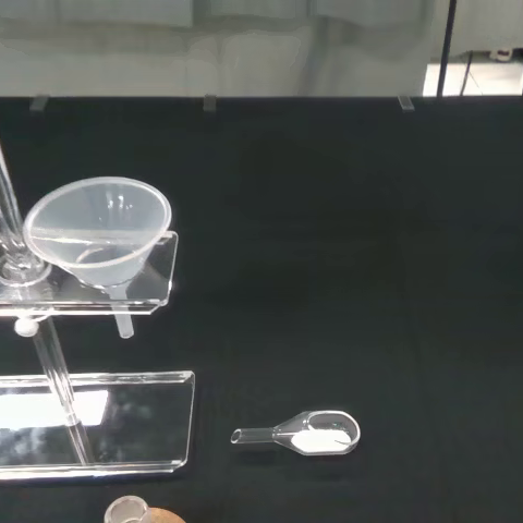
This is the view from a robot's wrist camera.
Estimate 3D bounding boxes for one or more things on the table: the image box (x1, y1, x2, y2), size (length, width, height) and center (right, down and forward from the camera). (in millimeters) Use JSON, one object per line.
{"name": "clear glass scoop", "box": [231, 411, 361, 455], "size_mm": [104, 29, 20], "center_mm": [29, 143, 550]}

